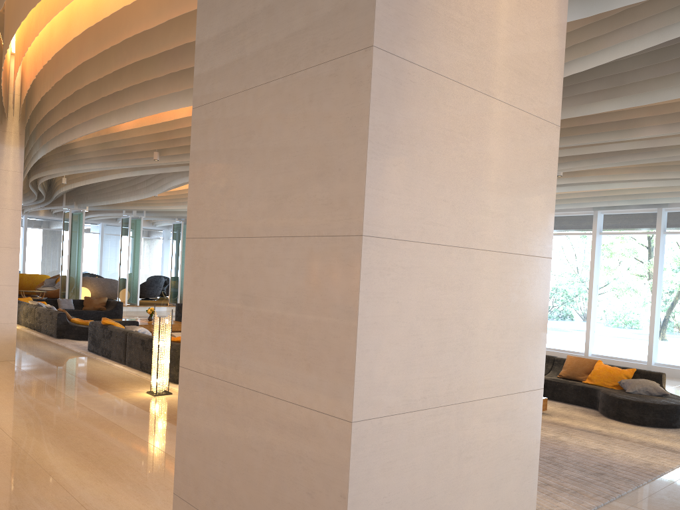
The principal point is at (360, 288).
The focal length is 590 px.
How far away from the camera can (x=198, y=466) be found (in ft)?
8.90

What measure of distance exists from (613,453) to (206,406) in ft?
16.6

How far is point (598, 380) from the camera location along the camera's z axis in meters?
8.67

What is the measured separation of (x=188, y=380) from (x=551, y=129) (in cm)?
208

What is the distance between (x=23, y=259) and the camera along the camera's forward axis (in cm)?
2504

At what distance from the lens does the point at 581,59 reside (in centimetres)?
480

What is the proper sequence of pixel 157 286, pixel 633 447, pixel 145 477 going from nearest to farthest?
pixel 145 477 → pixel 633 447 → pixel 157 286

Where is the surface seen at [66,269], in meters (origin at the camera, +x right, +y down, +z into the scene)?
(-9.76, -0.63, 19.58)

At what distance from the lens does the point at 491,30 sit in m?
2.38

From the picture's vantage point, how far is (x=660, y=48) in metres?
5.16

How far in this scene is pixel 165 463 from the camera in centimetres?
516

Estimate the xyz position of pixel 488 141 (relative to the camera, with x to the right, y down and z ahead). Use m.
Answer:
(0.52, -0.60, 2.41)

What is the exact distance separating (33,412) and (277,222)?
5.69 m

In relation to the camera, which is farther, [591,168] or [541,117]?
[591,168]

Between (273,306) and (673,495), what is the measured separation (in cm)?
446

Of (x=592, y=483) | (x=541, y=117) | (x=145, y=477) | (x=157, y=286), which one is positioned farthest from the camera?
(x=157, y=286)

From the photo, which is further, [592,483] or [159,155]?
[159,155]

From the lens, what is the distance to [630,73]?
17.9 feet

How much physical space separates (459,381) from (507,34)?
1452mm

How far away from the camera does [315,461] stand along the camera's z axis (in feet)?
6.89

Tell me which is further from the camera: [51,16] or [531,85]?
[51,16]

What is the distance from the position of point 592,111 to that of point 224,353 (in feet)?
16.2

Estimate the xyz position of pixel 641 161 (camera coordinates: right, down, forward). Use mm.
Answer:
(3883, -1770, 8145)
